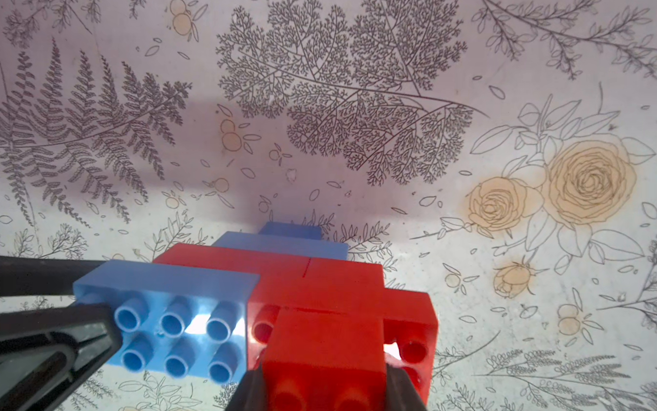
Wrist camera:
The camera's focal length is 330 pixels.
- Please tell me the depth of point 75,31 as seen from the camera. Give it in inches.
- 6.8 inches
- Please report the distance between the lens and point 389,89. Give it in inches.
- 6.2 inches
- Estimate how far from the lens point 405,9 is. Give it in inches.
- 5.9 inches
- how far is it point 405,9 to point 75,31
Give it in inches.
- 6.8 inches
